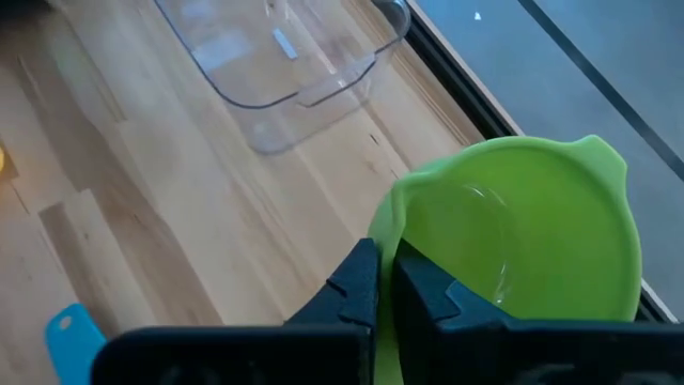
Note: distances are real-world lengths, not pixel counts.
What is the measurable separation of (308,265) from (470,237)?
0.662 ft

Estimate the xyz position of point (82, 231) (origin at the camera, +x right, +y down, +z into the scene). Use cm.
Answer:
(-23.3, 3.3, 29.9)

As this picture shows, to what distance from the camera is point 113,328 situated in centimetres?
28.0

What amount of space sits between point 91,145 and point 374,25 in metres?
0.323

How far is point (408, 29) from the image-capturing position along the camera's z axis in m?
0.400

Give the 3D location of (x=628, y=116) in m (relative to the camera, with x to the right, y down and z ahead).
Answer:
(1.221, -0.340, 1.496)

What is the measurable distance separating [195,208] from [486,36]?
5.082 feet

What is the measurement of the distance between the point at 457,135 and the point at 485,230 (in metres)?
0.257

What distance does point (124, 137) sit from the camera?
1.078ft

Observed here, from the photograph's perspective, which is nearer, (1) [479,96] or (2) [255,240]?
(2) [255,240]

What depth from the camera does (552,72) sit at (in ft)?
5.012

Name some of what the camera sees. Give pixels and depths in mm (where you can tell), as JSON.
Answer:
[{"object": "smooth round green cup", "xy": [525, 235], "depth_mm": 136}, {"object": "clear rounded basket", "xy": [280, 64]}]

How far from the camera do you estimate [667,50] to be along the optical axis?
1.632m

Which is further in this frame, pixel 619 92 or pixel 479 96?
pixel 619 92

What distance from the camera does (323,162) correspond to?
0.346 m

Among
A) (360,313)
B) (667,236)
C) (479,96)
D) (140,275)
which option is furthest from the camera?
(667,236)

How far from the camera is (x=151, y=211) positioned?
0.311 m

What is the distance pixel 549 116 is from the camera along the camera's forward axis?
4.766ft
